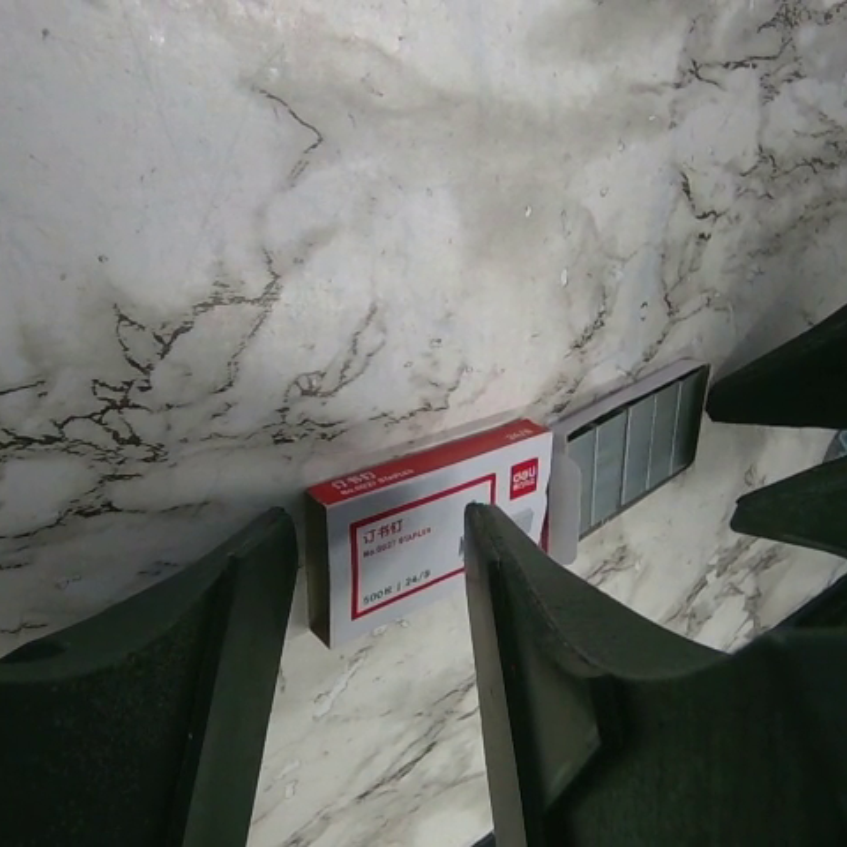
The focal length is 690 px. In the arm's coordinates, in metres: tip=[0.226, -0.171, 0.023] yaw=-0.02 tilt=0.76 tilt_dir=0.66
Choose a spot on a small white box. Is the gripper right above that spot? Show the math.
Small white box: pixel (387, 521)
Spot straight below the gripper: (368, 512)
Gap right in the picture ≈ 0.005 m
Gap up in the picture ≈ -0.004 m
Picture right, in the arm's axes = (cos(yaw), sin(yaw)) = (cos(-0.02), sin(-0.02)) = (1.000, -0.020)
Picture up, in the arm's axes = (-sin(yaw), cos(yaw)) = (0.020, 1.000)
Move = gap right * picture right + gap up * picture up = 0.005 * (1.000, -0.020) + (-0.004) * (0.020, 1.000) = (0.005, -0.004) m
New position = tip + move = (0.226, -0.171) + (0.005, -0.004) = (0.231, -0.175) m
Distance to move = sqrt(0.005^2 + (-0.004)^2) = 0.006 m
Lined up (within 0.02 m)? 0.006 < 0.02, so yes
